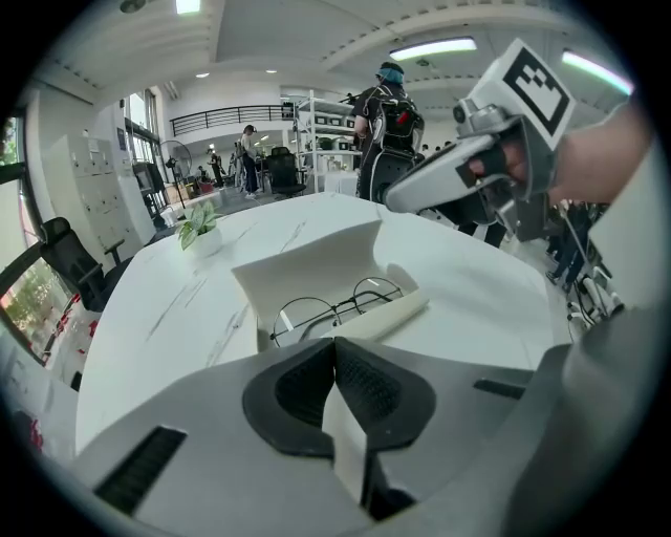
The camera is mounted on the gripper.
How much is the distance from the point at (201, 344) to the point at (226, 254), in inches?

6.7

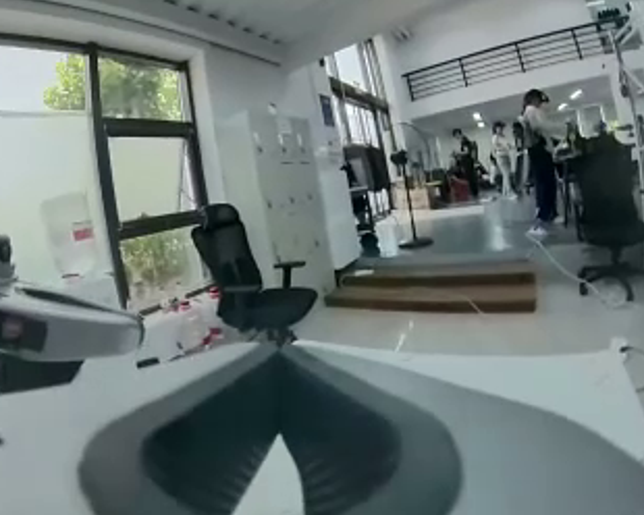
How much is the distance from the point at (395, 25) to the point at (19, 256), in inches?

148.1

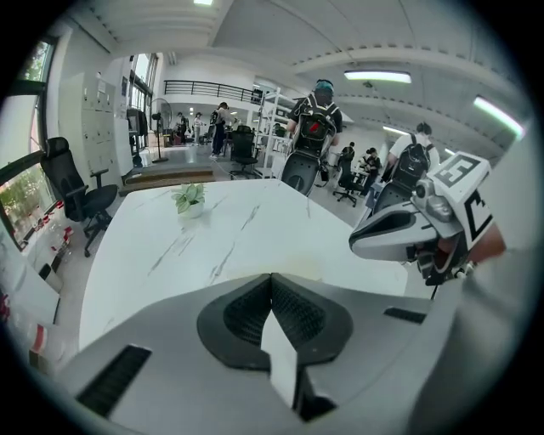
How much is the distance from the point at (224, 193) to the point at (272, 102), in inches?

122.5

